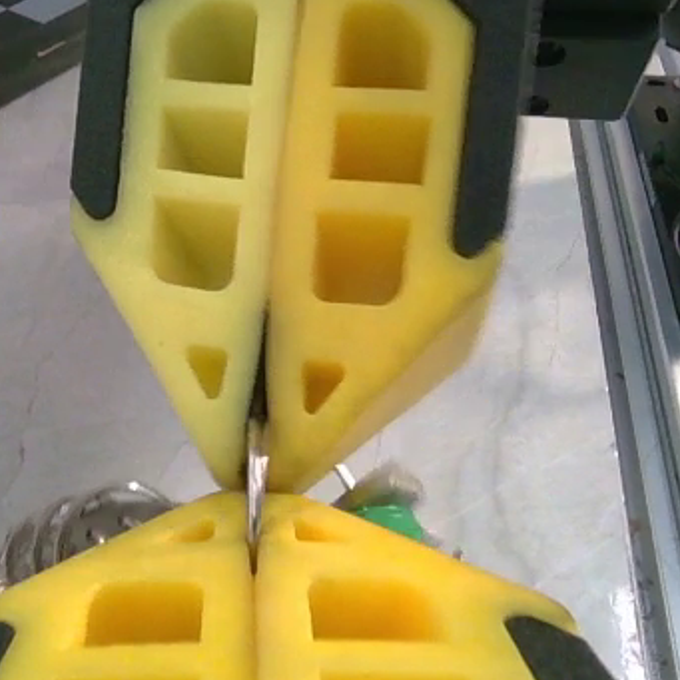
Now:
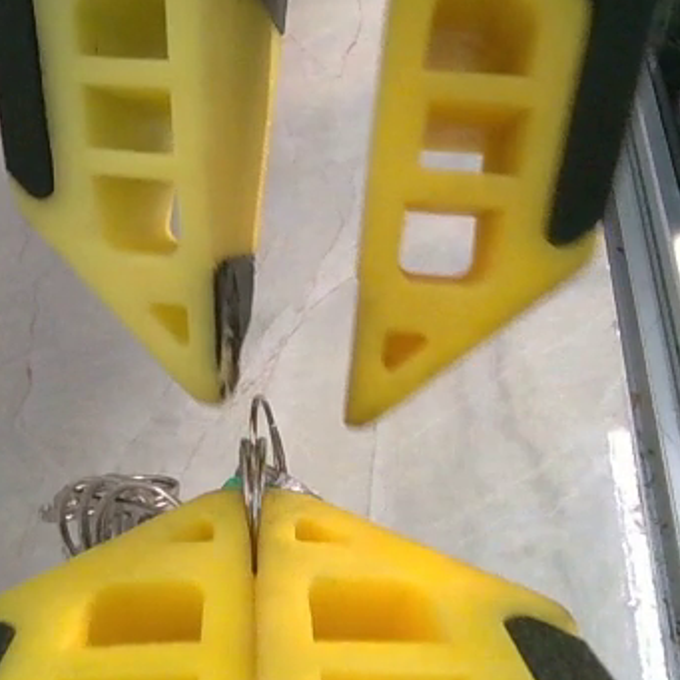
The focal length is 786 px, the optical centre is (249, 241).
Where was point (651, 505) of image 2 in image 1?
[649, 639]
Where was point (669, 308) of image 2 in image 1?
[667, 434]
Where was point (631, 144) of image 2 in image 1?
[631, 273]
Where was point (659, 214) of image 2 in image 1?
[658, 342]
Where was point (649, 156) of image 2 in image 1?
[648, 284]
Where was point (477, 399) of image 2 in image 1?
[472, 512]
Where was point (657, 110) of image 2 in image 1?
[656, 241]
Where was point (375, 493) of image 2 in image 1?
hidden
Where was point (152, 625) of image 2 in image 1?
on the gripper
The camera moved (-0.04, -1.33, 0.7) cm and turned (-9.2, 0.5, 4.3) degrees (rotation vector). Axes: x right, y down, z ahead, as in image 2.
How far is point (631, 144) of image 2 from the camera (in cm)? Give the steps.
In image 1: (631, 273)
Lens distortion: small
With the camera's turn undone = (631, 273) rotated by (9.2, -0.5, -4.3) degrees = (623, 118)
Disparity in y = 118 - 144 = -26 px
Pixels from centre = 118 - 241 = -123 px
Depth = (focal length * move down - pixels from centre * move ahead) / disparity = (786 * (-1.33) - (-123) * 0.7) / (-26) = (-1045.38 - (-86.1)) / (-26) = -959.28 / (-26) = 36.9 cm
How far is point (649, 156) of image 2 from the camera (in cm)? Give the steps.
In image 1: (648, 284)
Lens distortion: small
With the camera's turn undone = (648, 284) rotated by (9.2, -0.5, -4.3) degrees = (640, 128)
Disparity in y = 128 - 156 = -28 px
Pixels from centre = 128 - 241 = -113 px
Depth = (focal length * move down - pixels from centre * move ahead) / disparity = (786 * (-1.33) - (-113) * 0.7) / (-28) = (-1045.38 - (-79.1)) / (-28) = -966.28 / (-28) = 34.5 cm
